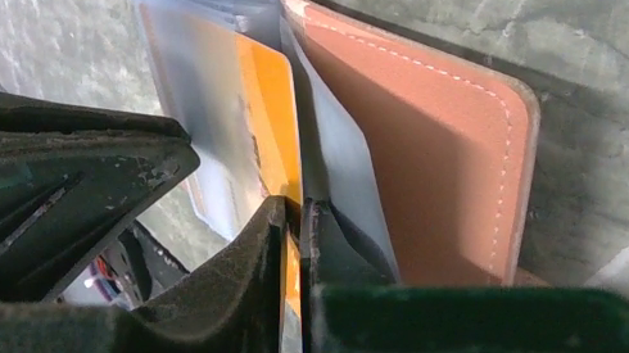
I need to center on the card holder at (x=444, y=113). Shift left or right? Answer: Right.
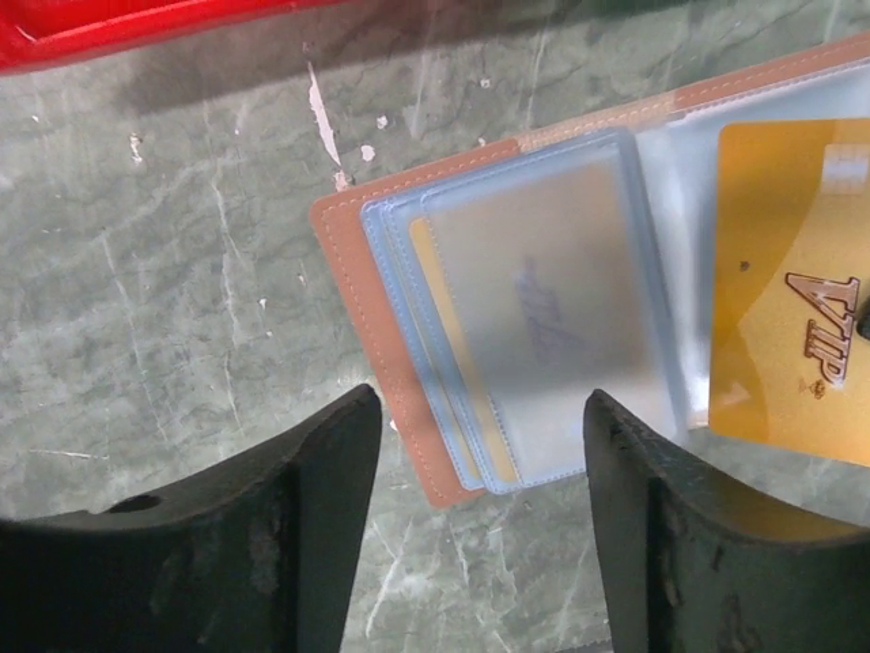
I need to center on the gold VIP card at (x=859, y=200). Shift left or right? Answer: Right.
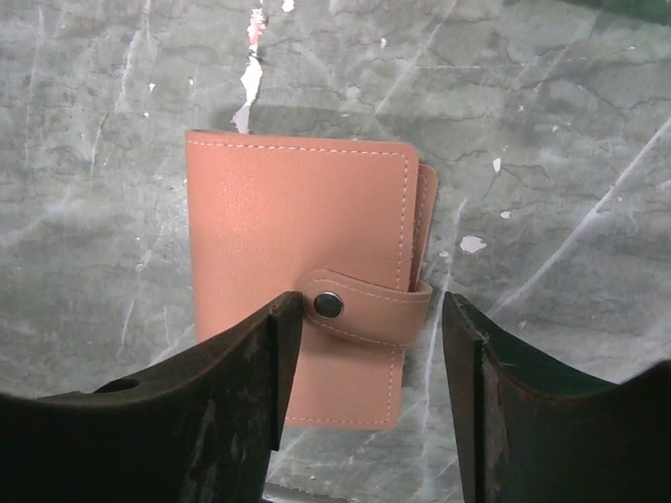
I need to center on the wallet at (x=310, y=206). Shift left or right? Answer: Left.
